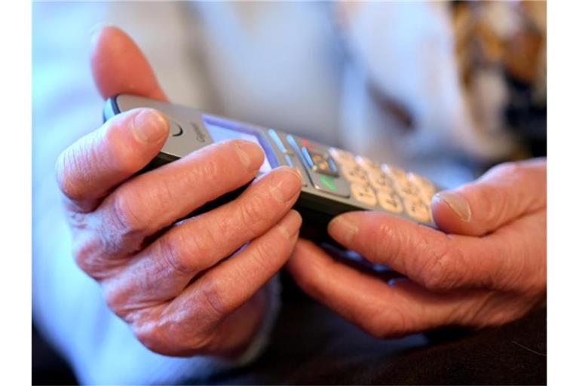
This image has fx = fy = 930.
- If I'm looking through this camera, how far away is the phone keypad seen at <386, 186>?
- That's 13.6 inches.
- Compute the depth of the cordless phone handset seen at <310, 157> in camera coordinates.
- It's about 13.1 inches away.
